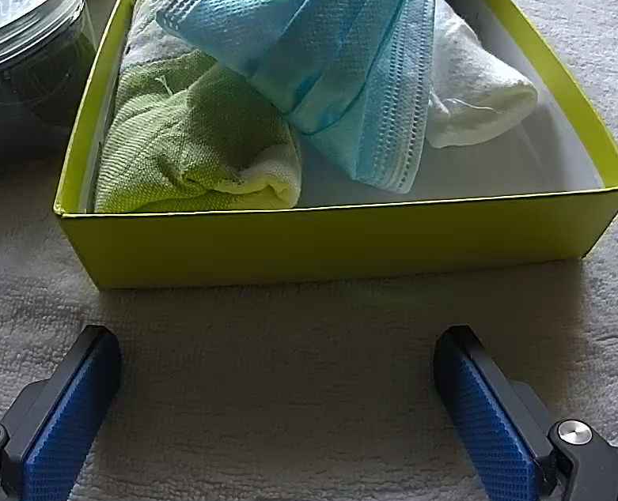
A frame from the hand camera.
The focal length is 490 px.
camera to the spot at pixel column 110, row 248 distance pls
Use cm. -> 10.7cm
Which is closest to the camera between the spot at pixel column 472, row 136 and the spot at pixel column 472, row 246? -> The spot at pixel column 472, row 246
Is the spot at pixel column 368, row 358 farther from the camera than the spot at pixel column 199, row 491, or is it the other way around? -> The spot at pixel column 368, row 358
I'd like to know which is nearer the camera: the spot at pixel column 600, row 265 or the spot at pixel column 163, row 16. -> The spot at pixel column 163, row 16
